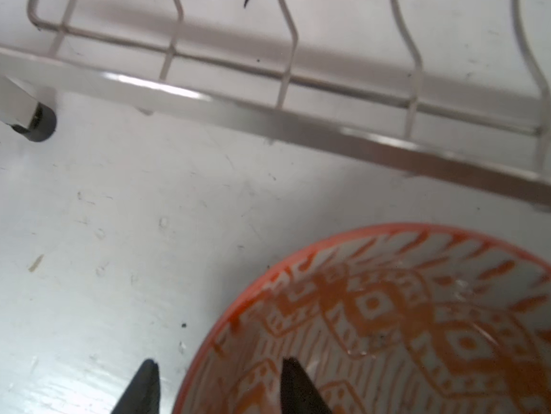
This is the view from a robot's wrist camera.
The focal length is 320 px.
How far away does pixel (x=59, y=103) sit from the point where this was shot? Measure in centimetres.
It's 12.7 centimetres away.
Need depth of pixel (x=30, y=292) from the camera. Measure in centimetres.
Depth: 12.0 centimetres.
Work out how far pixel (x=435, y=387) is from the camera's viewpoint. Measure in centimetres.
Estimated at 11.8 centimetres.
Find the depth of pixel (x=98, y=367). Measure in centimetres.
Roughly 12.1 centimetres.
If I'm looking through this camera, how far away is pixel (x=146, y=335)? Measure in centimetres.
12.5 centimetres or so.
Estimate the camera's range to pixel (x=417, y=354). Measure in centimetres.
Depth: 11.8 centimetres.
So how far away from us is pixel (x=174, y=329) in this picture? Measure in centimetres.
Pixel (x=174, y=329) sits about 12.6 centimetres away.
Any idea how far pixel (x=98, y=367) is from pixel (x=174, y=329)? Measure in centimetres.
My estimate is 3.4 centimetres.
